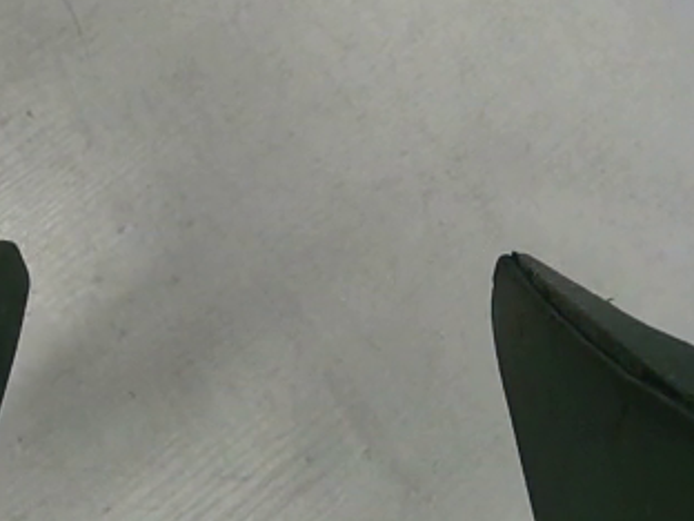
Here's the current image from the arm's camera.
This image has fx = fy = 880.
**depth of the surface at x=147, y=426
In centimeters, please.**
approx. 28.9 cm

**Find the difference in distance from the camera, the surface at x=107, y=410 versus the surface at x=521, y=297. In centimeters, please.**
approx. 14.8 cm

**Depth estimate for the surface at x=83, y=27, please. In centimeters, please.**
approx. 29.1 cm

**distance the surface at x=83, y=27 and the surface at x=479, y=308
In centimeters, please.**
approx. 17.3 cm

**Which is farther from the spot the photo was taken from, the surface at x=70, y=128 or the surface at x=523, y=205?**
the surface at x=523, y=205

